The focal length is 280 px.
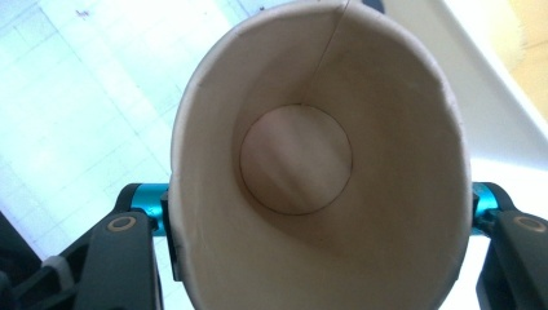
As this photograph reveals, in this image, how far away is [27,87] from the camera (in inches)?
8.46

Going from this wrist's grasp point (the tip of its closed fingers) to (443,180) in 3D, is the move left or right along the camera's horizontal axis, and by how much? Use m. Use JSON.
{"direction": "right", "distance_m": 0.033}

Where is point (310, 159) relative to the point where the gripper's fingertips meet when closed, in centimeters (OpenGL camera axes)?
(0.8, 0.4, -1.3)

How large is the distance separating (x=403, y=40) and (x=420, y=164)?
0.112 feet

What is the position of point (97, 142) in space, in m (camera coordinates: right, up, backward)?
(-0.137, 0.009, -0.218)

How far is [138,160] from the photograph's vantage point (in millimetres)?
219

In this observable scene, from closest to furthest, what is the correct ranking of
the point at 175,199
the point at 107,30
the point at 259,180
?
the point at 175,199 < the point at 259,180 < the point at 107,30

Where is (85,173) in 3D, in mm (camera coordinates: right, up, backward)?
(-147, -15, -219)

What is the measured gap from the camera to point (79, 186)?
0.720 feet

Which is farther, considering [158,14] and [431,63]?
[158,14]

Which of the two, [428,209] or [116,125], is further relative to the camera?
[116,125]

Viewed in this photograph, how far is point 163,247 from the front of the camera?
0.224 meters

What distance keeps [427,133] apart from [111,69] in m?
0.227

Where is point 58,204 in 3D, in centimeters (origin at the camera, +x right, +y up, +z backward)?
(-17.0, -4.0, -22.0)

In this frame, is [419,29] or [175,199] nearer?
[175,199]

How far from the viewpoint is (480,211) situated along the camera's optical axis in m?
0.073

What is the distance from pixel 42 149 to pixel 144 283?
0.771 feet

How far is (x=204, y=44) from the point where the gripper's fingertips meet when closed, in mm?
151

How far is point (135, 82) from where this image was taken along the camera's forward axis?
21.6 cm

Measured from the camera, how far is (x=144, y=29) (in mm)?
214

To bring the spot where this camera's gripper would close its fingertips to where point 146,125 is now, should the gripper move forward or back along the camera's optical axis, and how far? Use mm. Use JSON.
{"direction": "forward", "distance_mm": 106}

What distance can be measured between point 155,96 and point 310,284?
0.616ft

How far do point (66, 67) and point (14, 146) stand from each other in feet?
0.242

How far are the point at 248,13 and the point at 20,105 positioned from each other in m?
0.190

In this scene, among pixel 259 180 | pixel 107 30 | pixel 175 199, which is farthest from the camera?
pixel 107 30

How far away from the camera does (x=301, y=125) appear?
12.2 centimetres

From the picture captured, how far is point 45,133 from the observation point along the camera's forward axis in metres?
0.217
